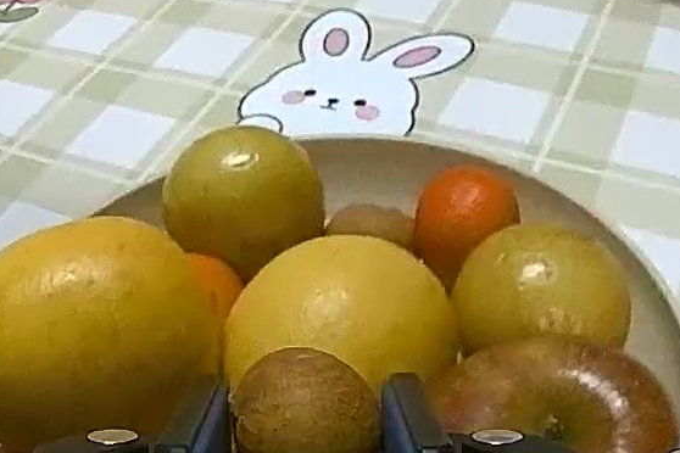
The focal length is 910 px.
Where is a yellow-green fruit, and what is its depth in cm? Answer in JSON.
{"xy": [350, 297], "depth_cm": 20.2}
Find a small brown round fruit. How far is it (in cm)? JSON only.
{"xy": [302, 407], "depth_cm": 13.4}
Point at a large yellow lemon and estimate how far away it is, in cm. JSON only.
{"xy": [87, 324], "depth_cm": 18.2}
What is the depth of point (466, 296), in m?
0.23
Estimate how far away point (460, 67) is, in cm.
36.5
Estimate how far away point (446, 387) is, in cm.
18.3
